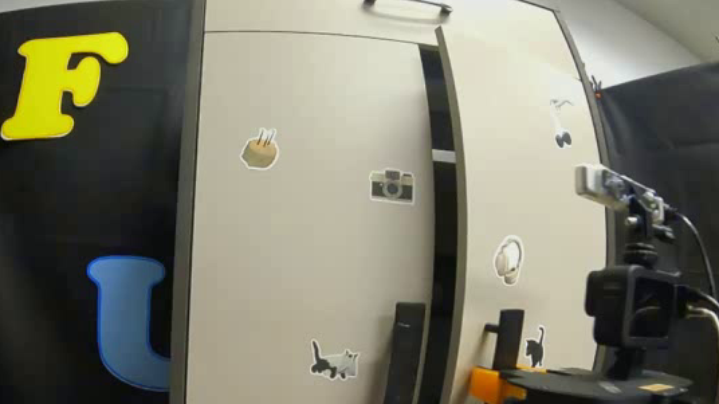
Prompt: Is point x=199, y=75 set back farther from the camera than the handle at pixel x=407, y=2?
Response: No.

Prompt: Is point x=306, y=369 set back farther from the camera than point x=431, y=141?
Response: No.

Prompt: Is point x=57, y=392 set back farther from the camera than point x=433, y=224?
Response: Yes.

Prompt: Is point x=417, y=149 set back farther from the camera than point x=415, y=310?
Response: Yes.

